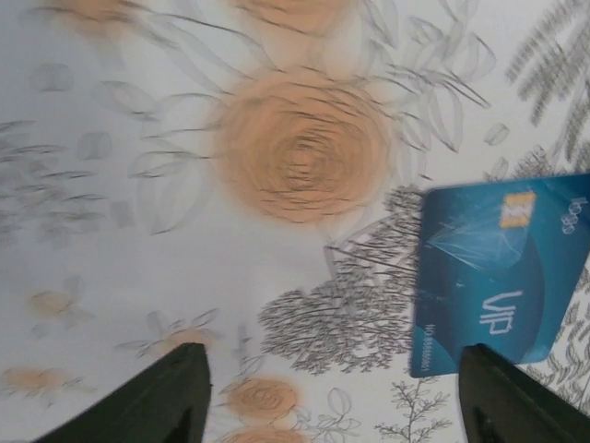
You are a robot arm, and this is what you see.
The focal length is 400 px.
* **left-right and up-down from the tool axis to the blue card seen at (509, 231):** right by 5.0 cm / up by 2.0 cm
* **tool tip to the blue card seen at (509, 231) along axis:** 3.2 cm
